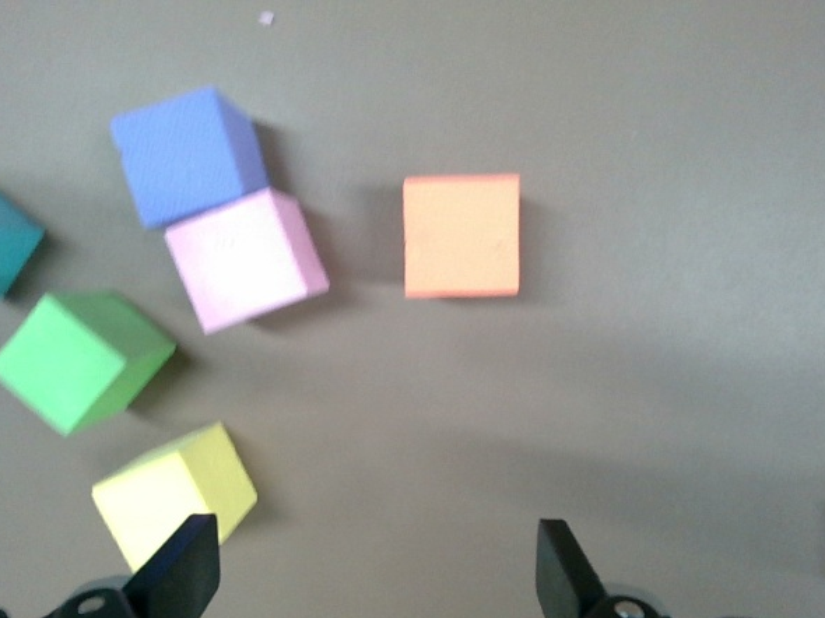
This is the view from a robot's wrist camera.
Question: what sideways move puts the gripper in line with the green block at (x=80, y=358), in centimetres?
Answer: 18.0 cm to the left.

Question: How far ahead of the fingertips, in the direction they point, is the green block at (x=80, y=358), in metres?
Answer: 0.147 m.

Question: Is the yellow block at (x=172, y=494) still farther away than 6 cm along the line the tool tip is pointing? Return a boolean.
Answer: True

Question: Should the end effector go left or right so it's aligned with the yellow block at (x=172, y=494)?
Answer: Left.

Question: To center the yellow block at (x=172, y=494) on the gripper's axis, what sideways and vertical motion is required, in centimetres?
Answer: 13.2 cm to the left, 4.2 cm down.

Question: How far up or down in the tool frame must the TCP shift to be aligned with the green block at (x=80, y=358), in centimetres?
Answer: 4.0 cm up.

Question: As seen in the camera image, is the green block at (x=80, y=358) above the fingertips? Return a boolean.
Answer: True.

